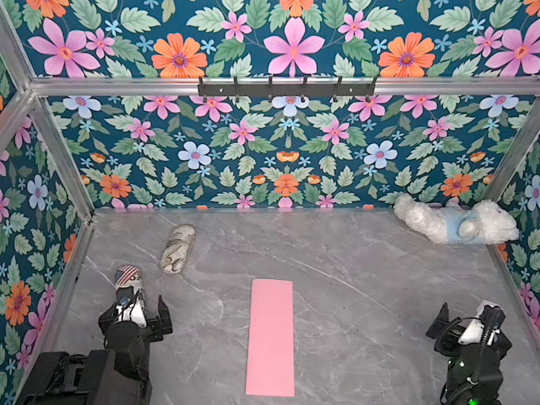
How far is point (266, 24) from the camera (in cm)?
85.6
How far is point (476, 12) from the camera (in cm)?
84.4
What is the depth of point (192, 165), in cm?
113.6
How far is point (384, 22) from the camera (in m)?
0.855
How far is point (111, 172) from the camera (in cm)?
116.1
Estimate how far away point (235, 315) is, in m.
1.009
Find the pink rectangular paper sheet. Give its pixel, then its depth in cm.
(270, 367), 92.1 cm
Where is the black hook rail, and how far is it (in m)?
(236, 90), 0.927 m
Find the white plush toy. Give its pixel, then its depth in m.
(483, 222), 1.073 m
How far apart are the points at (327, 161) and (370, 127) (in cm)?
14.4
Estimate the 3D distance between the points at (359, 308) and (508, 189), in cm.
56.1
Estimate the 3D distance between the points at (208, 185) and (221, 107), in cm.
25.2
